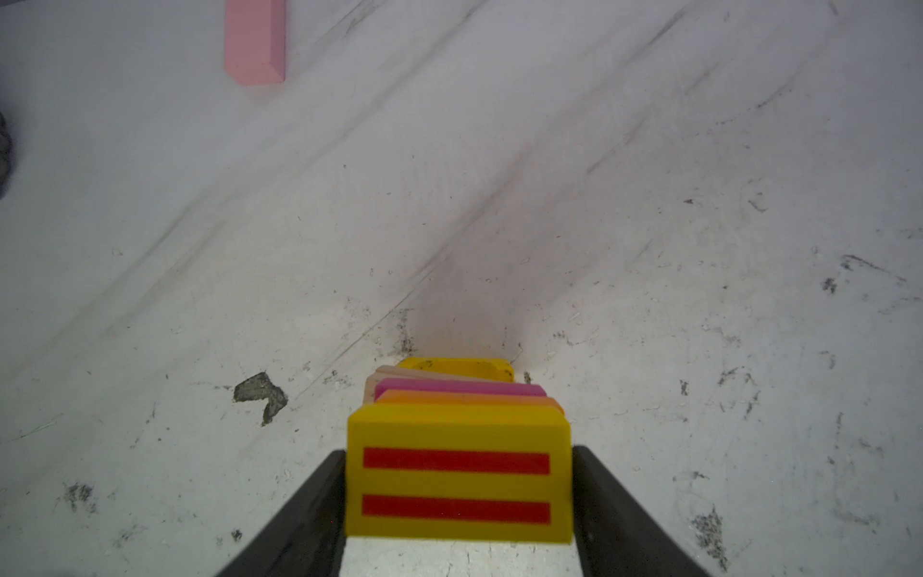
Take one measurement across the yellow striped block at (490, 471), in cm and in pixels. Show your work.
Real size ≈ 5.7 cm
Opposite edges: (346, 467), (571, 474)
Size in the image = √((571 - 346)² + (474 - 467)²) = 225 px
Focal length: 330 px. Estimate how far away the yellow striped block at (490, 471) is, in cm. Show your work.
Distance = focal length · real size / size in the image = 330 · 5.7 / 225 = 8.4 cm
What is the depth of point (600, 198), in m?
0.188
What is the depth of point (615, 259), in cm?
18.5
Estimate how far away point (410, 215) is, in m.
0.193
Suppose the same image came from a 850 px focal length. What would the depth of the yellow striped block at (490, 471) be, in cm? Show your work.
Distance = focal length · real size / size in the image = 850 · 5.7 / 225 = 21.5 cm
